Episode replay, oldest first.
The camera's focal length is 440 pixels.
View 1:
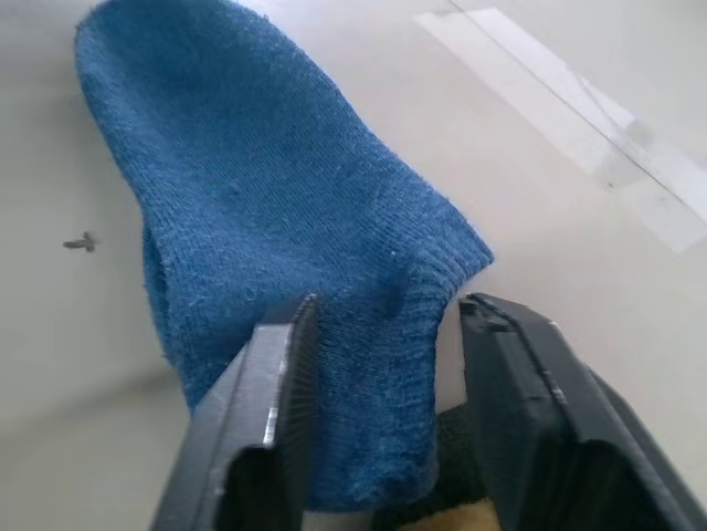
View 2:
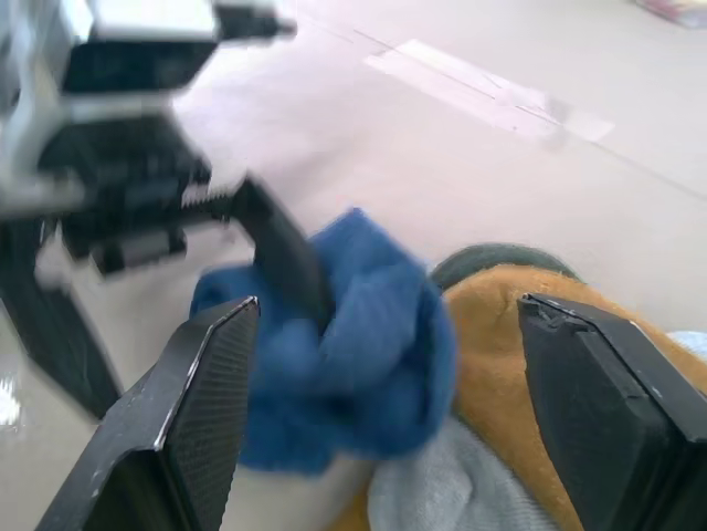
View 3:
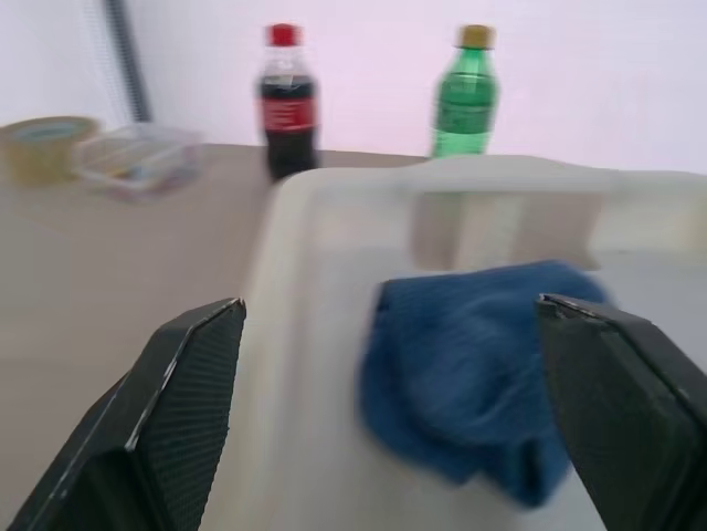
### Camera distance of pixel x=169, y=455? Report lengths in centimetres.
6.4 cm

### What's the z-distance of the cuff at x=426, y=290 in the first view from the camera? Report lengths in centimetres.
10.0 cm

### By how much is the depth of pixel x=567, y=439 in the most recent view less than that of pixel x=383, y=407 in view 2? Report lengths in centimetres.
4.7 cm

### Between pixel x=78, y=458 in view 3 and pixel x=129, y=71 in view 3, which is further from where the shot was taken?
pixel x=129, y=71 in view 3

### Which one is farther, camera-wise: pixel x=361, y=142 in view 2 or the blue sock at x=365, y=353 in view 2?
pixel x=361, y=142 in view 2

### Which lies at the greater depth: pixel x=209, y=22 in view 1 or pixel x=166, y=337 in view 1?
pixel x=209, y=22 in view 1

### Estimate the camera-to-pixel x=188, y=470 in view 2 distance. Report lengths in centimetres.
6.2 cm

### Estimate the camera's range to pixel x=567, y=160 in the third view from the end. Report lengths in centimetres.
18.9 cm

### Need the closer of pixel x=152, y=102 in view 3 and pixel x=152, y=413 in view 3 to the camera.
pixel x=152, y=413 in view 3

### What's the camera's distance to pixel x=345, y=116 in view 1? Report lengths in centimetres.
13.2 cm

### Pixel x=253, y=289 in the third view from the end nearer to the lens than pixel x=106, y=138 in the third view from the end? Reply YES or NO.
YES

